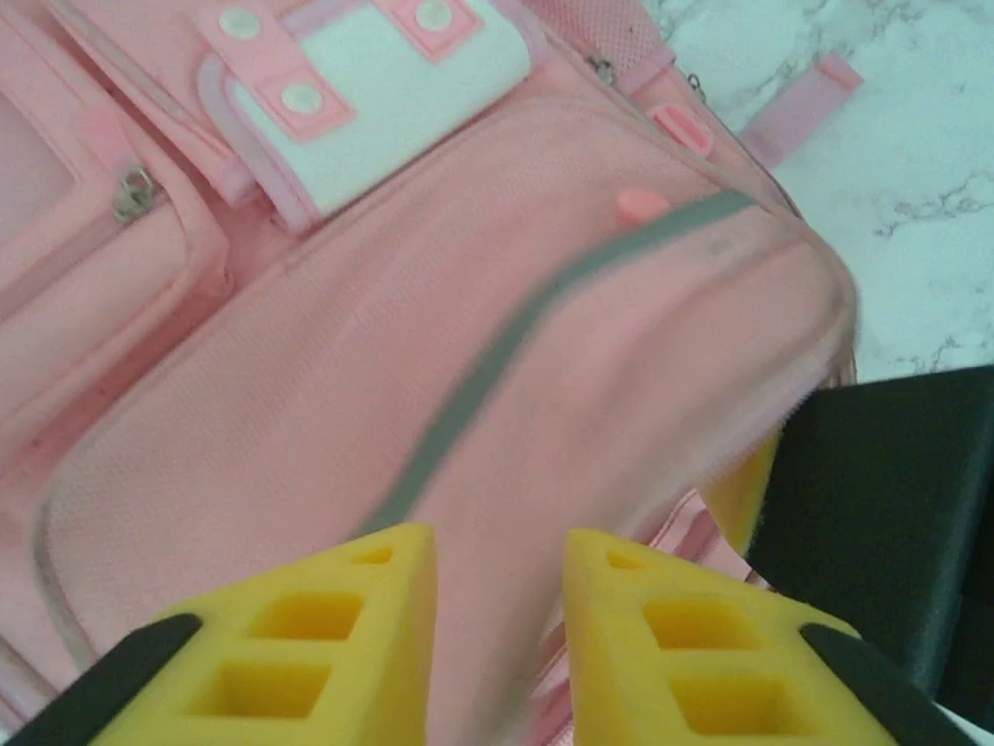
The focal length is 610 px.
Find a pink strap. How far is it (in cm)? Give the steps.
Position in the image: (823, 89)
Edges: (785, 91), (816, 126)
Apparent span = sqrt((816 - 785)**2 + (126 - 91)**2) = 47 px
Physical span ~ 2.6 cm
Depth = focal length * physical span / apparent span = 610 * 2.6 / 47 = 33.7 cm
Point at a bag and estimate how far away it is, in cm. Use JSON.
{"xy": [440, 241], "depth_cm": 19.1}
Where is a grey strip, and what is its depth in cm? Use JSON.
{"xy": [392, 505], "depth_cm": 17.1}
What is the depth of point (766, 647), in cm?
6.0
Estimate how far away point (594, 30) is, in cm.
26.9
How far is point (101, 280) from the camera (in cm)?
17.4
